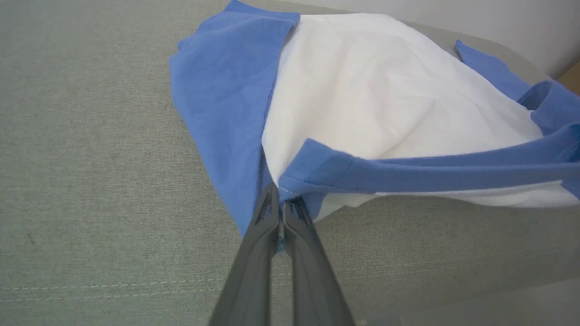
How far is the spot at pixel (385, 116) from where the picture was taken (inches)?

approx. 8.7 in

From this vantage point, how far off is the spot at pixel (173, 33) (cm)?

approx. 26.2 cm

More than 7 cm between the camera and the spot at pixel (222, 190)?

yes

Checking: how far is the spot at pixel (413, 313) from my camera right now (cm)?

approx. 17.2 cm

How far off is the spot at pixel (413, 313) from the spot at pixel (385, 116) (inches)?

approx. 6.8 in

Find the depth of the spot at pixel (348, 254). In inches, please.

approx. 6.5 in

